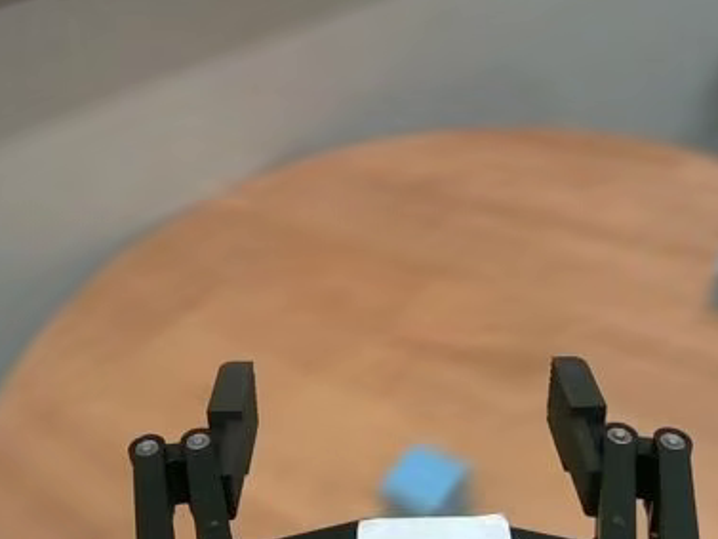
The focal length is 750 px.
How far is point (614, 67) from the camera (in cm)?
102.8
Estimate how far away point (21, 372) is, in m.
0.496
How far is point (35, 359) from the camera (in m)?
0.506
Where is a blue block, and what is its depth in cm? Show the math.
Position in the image: (429, 482)
Opposite edges: (385, 480), (467, 480)
Span in pixels = 467 - 385 = 82 px
Physical span ≈ 3.8 cm
Distance from the camera = focal length · physical span / span in pixels = 750 · 3.8 / 82 = 34.8 cm
